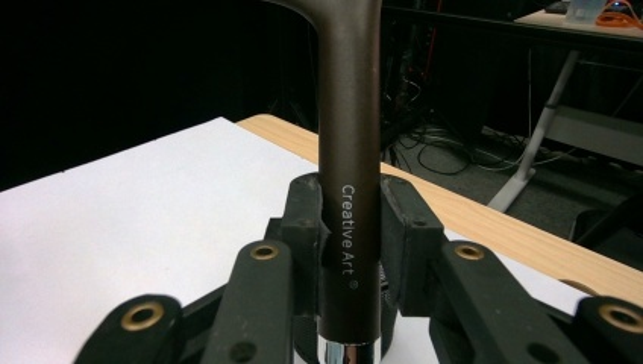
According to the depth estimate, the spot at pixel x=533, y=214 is 1.348 m from the camera.
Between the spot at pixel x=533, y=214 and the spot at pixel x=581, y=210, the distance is 0.226 m.
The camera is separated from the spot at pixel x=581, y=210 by 1.375 m.
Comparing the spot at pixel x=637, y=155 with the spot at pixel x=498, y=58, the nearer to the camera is the spot at pixel x=637, y=155.
